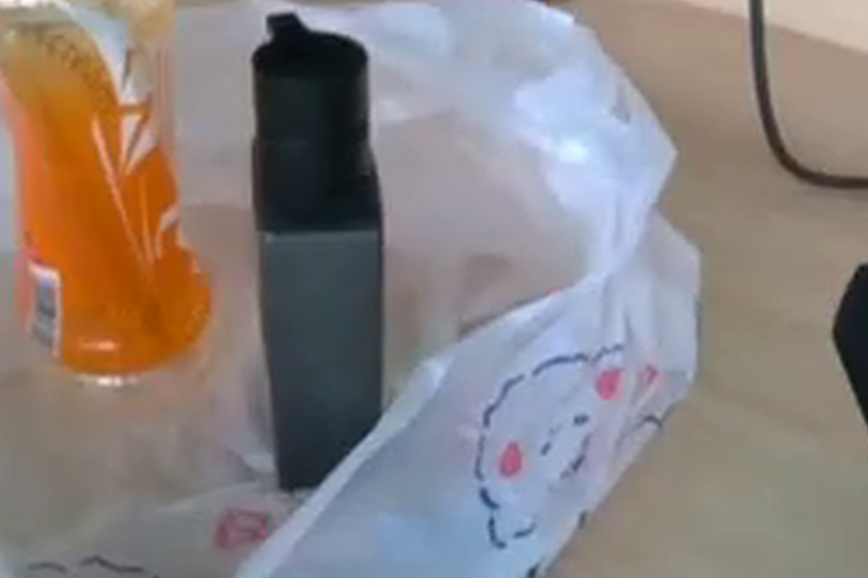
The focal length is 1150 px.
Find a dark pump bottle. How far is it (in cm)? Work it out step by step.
Pixel: (320, 253)
Endpoints: (260, 255), (382, 247)
Span in the image = √((382 − 260)² + (255 − 247)²) = 122 px
Actual span ≈ 3.2 cm
Depth = focal length × actual span / span in the image = 1150 × 3.2 / 122 = 30.2 cm
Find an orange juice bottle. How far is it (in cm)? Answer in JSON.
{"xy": [71, 96], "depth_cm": 31.0}
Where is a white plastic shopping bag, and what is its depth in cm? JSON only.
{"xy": [393, 551], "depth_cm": 30.4}
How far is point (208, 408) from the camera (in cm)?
36.3
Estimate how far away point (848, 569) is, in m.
0.322
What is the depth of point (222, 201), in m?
0.436
